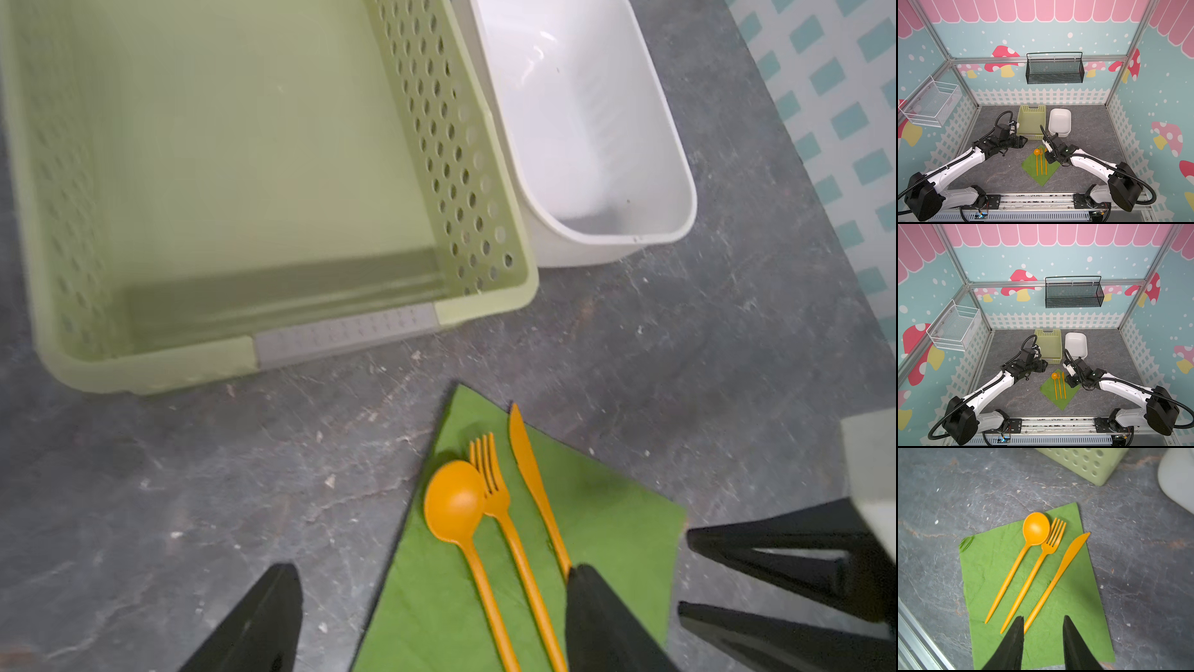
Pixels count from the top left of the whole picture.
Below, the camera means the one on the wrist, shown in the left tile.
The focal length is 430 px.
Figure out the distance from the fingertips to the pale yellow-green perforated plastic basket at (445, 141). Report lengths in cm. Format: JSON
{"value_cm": 24.9}
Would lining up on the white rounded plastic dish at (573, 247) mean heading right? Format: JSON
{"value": true}
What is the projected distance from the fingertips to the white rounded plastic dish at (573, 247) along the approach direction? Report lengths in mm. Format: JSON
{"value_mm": 222}
